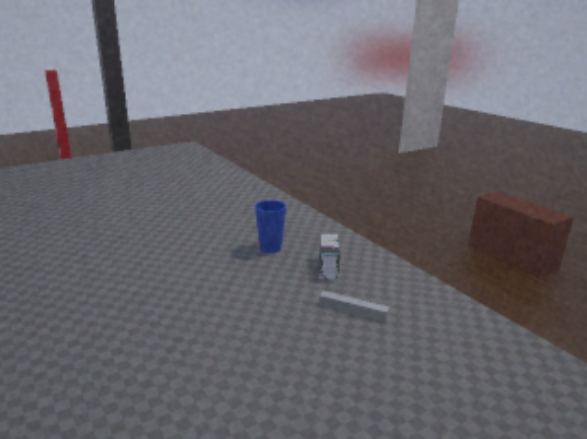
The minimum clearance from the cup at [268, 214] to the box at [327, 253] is 0.06 m.
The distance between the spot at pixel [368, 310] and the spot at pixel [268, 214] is 0.23 m.
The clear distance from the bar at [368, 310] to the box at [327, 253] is 0.06 m.
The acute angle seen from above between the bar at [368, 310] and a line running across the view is 23 degrees.
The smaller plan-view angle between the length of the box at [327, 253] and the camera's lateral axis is 88 degrees.
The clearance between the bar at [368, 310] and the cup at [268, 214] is 0.15 m.
